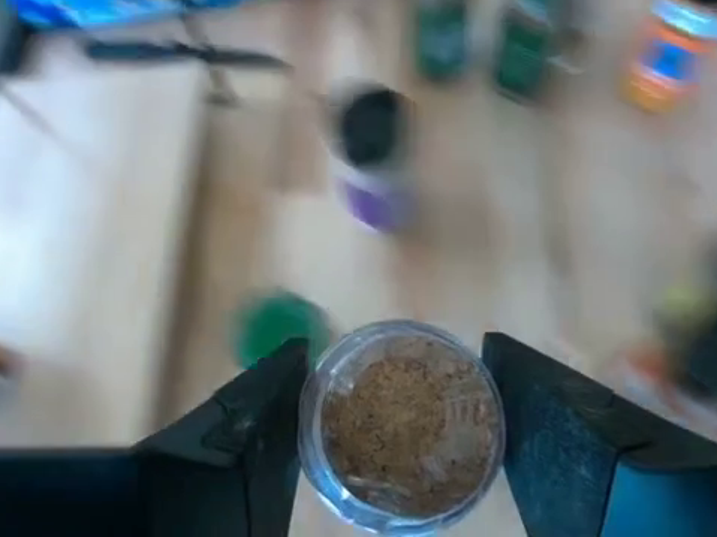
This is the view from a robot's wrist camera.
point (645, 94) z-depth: 14.5in
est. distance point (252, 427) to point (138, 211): 12.6in
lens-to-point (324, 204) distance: 14.8in
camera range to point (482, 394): 3.3in
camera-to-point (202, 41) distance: 18.3in
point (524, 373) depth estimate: 3.2in
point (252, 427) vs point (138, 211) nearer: Point (252, 427)
